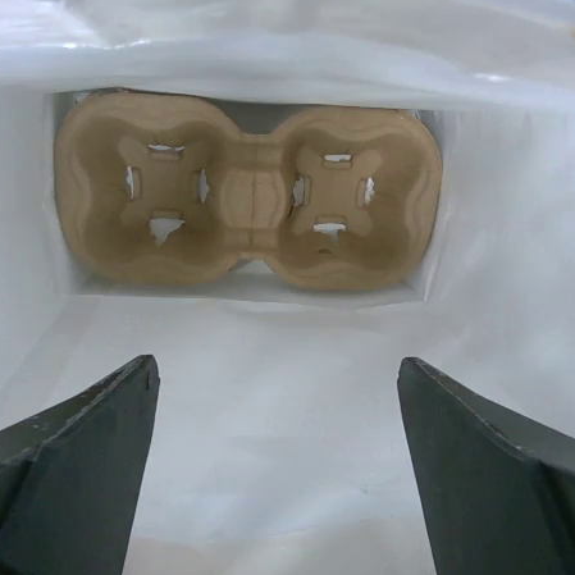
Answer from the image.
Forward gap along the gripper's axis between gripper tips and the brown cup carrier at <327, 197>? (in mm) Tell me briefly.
I'd say 182 millimetres.
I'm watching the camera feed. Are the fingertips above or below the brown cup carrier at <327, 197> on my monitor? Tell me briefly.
In the camera image, the fingertips are below the brown cup carrier at <327, 197>.
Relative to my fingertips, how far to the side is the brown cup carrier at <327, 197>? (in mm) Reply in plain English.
For the brown cup carrier at <327, 197>: 32 millimetres to the right.
